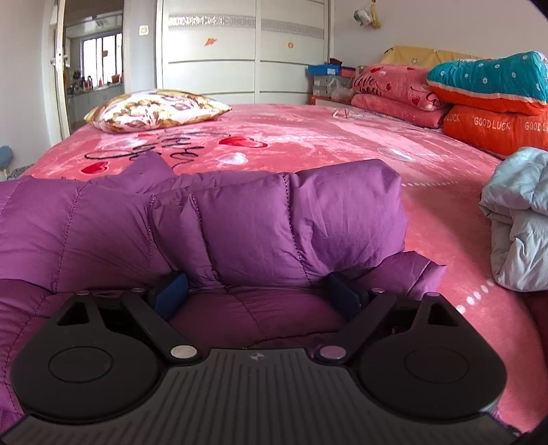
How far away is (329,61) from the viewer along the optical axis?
195.0 centimetres

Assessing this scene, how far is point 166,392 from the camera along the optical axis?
45 millimetres

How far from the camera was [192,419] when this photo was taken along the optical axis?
0.129 ft

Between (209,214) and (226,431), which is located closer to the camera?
(226,431)

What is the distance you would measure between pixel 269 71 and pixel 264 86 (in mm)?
143

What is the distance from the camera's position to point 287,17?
1.624 m

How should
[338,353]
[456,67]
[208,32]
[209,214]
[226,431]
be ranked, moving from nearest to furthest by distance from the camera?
[226,431], [338,353], [209,214], [456,67], [208,32]

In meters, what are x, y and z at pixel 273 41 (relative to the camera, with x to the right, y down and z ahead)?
(0.024, -1.554, 1.720)

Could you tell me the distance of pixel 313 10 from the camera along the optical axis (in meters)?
1.633

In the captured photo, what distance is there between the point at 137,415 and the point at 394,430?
0.180ft

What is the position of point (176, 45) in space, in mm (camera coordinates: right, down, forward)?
(-713, -1386, 1478)

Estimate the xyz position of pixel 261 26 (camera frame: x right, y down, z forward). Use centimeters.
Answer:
(-6.9, -164.4, 160.8)

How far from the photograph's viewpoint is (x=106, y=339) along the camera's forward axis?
0.183 ft

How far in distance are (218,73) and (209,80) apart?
97mm

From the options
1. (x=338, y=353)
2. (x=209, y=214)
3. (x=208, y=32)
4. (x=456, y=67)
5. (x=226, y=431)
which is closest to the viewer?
(x=226, y=431)

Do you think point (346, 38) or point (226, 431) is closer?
point (226, 431)

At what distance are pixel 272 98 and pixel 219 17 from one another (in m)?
0.867

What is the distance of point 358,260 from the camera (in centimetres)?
13.0

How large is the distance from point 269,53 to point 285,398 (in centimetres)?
228.0

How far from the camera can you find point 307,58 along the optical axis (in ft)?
6.240

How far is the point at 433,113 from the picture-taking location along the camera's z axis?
88.0cm

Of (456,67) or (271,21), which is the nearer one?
(456,67)

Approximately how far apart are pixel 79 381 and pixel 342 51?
2441mm
